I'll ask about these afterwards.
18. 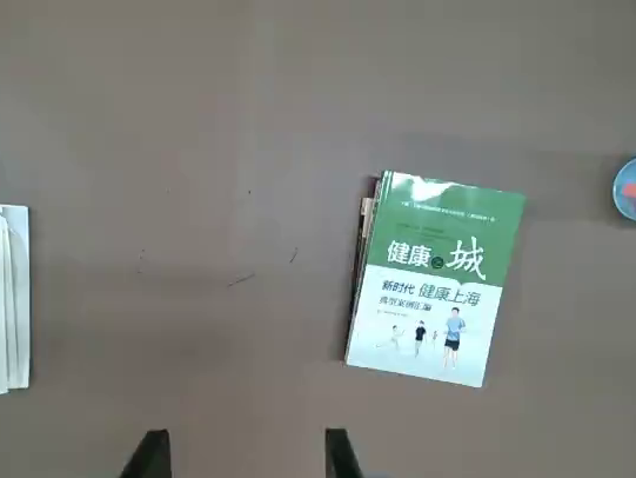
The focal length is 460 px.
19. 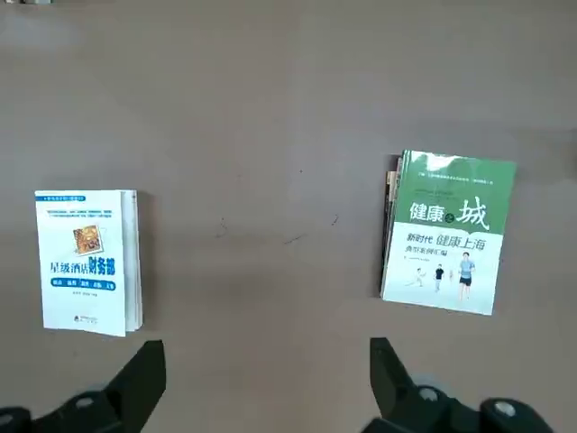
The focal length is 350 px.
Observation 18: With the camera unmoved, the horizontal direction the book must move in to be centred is left.
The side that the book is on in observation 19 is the left.
